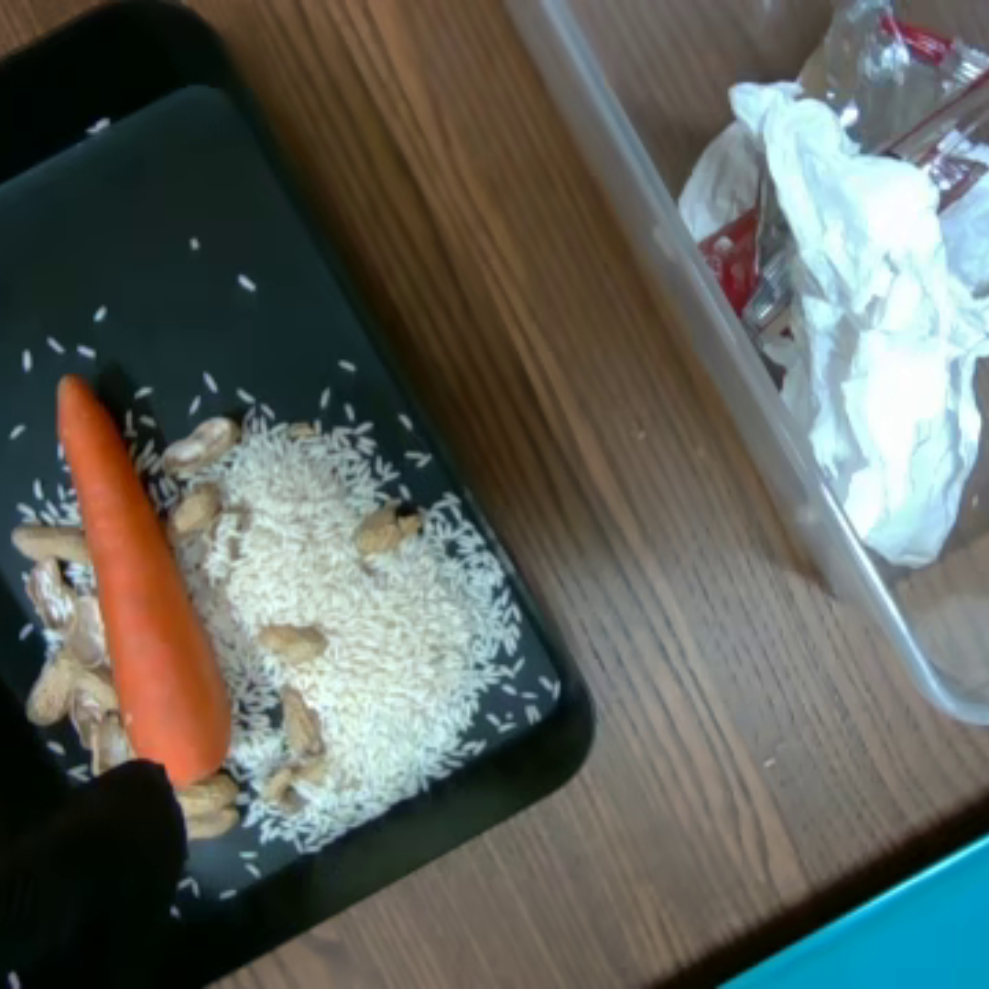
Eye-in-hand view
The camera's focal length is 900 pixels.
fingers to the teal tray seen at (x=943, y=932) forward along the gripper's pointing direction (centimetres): 15.5
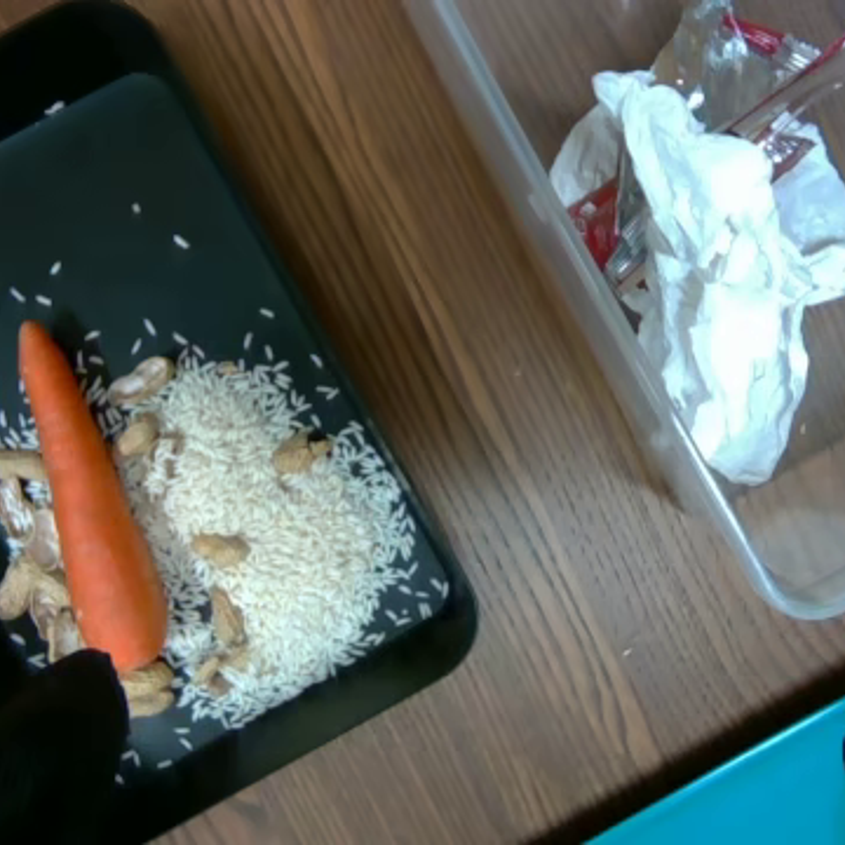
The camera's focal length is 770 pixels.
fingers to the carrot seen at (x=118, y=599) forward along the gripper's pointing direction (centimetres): 15.3
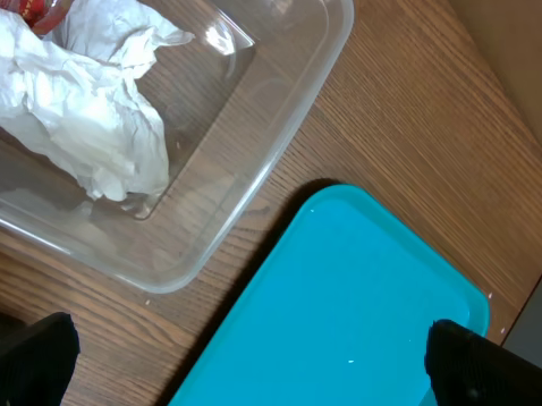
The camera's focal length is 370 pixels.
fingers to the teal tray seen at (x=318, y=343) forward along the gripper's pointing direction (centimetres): 18.3
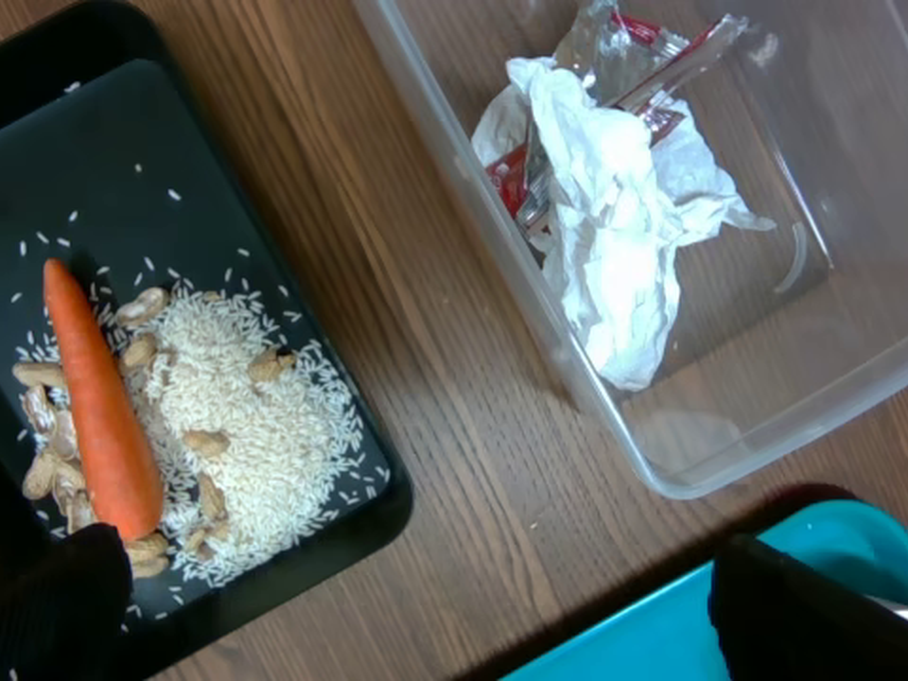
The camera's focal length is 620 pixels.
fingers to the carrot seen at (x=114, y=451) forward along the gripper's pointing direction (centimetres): 15.9
